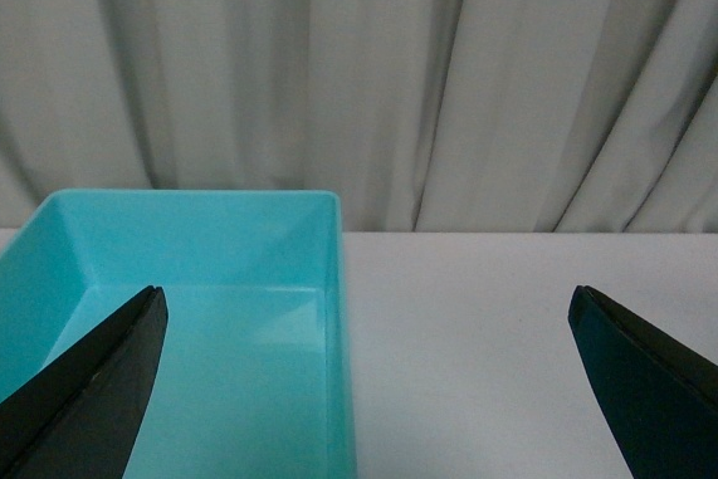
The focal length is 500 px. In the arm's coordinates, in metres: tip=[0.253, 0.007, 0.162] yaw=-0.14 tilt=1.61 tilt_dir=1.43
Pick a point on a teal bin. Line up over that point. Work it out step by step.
Teal bin: at (91, 254)
Going straight down, the gripper lands: below the image
Offset right in the image: about -0.202 m
Offset up in the image: about 0.287 m
Image right, in the arm's axes = (cos(yaw), sin(yaw)) = (cos(-0.14), sin(-0.14)) = (0.990, -0.140)
Image up, in the arm's axes = (-sin(yaw), cos(yaw)) = (0.140, 0.990)
Move = offset right * image right + offset up * image up = -0.202 * (0.990, -0.140) + 0.287 * (0.140, 0.990) = (-0.160, 0.312) m
Goal = tip + move = (0.253, 0.007) + (-0.160, 0.312) = (0.093, 0.319) m
Length of the move = sqrt((-0.160)^2 + 0.312^2) = 0.351 m
Lined up already (within 0.02 m)? 0.351 >= 0.02, so no
